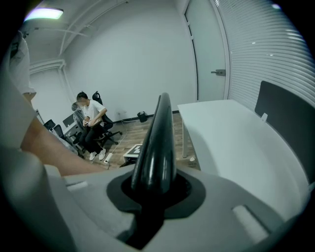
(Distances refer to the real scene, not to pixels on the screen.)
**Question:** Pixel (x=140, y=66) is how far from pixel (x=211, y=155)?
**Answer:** Approx. 6.5 feet

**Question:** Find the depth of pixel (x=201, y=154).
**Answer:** Approx. 0.8 feet

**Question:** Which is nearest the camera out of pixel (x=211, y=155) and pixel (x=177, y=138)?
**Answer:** Pixel (x=211, y=155)

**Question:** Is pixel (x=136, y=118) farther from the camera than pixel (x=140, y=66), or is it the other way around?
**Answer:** Pixel (x=136, y=118)

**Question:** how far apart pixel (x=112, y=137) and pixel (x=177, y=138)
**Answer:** Approx. 5.4 feet

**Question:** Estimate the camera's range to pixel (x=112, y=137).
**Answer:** Approx. 5.9 feet

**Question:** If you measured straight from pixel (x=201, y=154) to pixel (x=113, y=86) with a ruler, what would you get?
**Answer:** Approx. 7.7 feet

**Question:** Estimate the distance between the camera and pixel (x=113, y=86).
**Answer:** Approx. 5.7 feet

